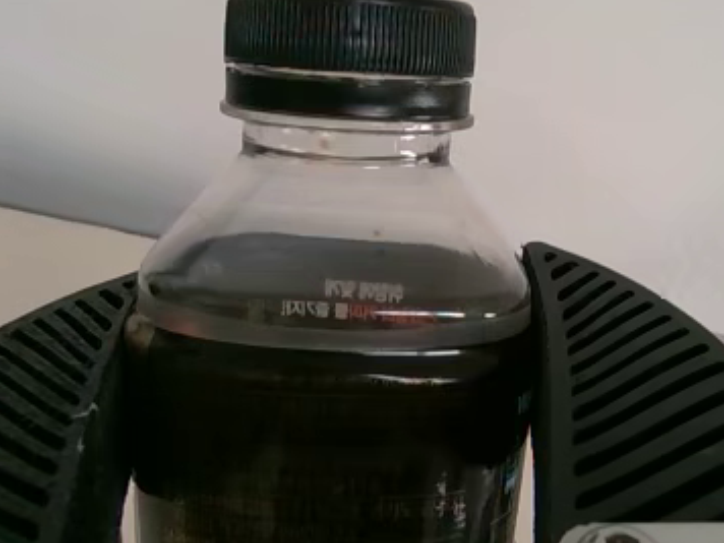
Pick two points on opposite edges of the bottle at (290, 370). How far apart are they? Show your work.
Real span ≈ 5.3 cm
Opposite edges: (125, 370), (529, 370)
Span in pixels = 529 − 125 = 404 px
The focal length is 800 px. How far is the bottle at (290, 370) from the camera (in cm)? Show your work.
Distance from the camera = focal length × real span / span in pixels = 800 × 5.3 / 404 = 10.5 cm
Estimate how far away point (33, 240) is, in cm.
55.1
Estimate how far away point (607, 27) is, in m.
0.637
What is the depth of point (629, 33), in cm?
64.5
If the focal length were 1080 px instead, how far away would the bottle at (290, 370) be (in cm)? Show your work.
Distance from the camera = focal length × real span / span in pixels = 1080 × 5.3 / 404 = 14.2 cm
